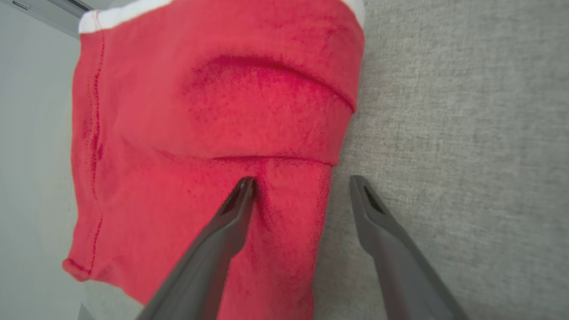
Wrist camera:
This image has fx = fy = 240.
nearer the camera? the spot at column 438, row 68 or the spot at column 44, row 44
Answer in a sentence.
The spot at column 438, row 68 is closer.

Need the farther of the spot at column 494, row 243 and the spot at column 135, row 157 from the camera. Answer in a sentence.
That's the spot at column 135, row 157.

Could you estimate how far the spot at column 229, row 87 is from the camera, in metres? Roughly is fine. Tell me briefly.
About 0.09 meters.

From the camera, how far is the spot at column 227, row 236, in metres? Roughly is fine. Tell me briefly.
Looks like 0.08 meters.

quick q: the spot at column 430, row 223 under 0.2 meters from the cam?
Yes.

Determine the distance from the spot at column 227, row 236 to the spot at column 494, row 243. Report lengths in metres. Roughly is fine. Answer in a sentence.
I'd say 0.09 meters.

